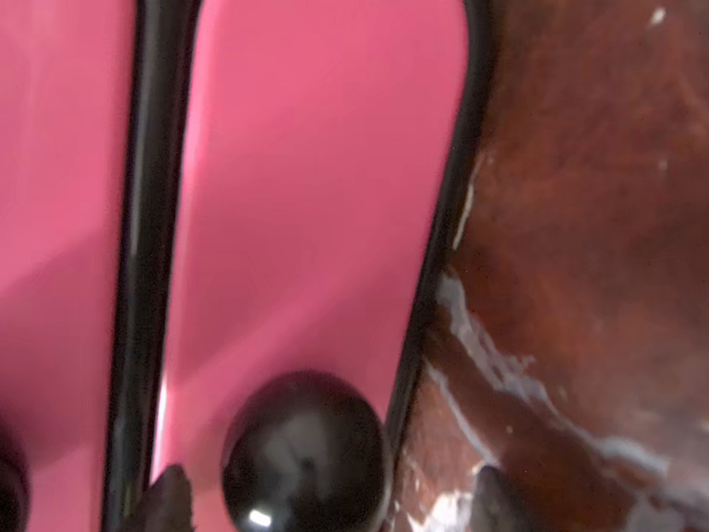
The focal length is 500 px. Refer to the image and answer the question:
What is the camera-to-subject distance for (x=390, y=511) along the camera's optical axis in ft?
0.447

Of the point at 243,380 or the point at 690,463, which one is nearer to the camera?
the point at 690,463

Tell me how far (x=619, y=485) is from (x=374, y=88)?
6.7 cm

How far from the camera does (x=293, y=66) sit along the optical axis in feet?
0.246

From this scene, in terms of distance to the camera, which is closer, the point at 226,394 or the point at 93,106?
the point at 93,106

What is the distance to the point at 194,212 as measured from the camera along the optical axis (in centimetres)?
7.9

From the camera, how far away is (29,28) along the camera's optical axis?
0.201 feet

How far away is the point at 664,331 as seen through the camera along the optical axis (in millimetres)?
73

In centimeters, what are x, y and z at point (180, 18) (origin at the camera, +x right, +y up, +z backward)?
(-2.5, 3.3, -6.7)

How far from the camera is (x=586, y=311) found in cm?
8.4

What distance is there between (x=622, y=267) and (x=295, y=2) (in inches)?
2.41

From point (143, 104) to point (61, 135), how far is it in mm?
12

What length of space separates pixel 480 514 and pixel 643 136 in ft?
0.215

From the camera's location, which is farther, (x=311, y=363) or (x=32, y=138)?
(x=311, y=363)

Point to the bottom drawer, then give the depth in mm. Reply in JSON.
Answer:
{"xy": [324, 137], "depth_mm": 82}

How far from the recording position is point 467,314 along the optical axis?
0.357ft

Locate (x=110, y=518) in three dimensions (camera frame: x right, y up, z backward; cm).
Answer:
(-4.6, -4.4, -9.8)

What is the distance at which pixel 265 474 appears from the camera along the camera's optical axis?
0.086 m
